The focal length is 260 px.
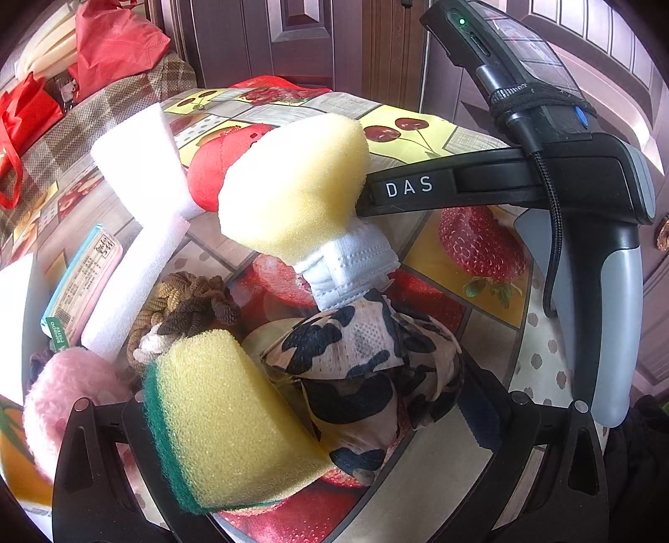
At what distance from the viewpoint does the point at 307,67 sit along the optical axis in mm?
540

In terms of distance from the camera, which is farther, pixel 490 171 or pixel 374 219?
pixel 374 219

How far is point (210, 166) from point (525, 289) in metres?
0.206

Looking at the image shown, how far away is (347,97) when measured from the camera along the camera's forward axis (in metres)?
0.293

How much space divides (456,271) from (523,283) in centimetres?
5.1

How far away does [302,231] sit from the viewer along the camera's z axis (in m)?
0.094

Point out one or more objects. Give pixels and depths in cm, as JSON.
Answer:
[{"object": "folded white cloth", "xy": [351, 263], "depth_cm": 10.2}]

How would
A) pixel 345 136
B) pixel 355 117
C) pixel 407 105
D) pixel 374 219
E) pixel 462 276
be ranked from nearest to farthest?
pixel 345 136, pixel 462 276, pixel 374 219, pixel 355 117, pixel 407 105

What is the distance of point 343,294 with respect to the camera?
0.348 ft

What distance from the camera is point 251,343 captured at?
0.115 meters

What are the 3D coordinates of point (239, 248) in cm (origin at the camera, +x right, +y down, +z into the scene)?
(-5.6, -1.5, 15.0)

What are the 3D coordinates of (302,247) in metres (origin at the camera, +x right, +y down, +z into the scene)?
(-0.012, -0.010, 0.101)

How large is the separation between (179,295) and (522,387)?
7.17 inches

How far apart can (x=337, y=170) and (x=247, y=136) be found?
0.241 feet

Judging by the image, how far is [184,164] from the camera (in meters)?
0.222

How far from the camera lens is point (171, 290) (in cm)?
11.6

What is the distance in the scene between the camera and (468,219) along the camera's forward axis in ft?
0.533
